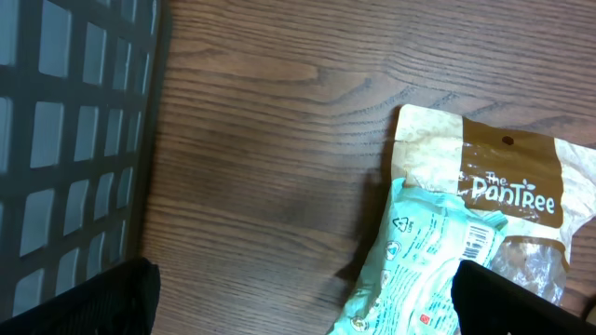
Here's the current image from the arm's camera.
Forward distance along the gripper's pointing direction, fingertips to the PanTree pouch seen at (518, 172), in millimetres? 104 mm.
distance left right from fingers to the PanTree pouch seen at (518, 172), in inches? 5.7 in right.
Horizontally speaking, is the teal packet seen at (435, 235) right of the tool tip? Yes.
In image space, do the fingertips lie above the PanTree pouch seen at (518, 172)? No.
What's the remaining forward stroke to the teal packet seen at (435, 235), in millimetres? 74 mm.
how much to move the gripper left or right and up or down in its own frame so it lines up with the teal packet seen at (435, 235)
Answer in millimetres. 82 mm right and 44 mm down.
